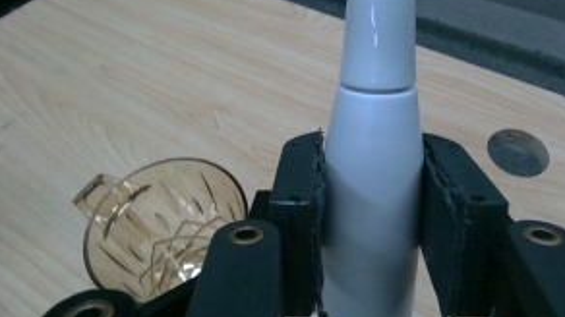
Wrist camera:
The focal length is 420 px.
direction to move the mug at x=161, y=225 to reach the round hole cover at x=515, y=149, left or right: right
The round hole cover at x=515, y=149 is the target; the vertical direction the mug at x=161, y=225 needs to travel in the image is up.
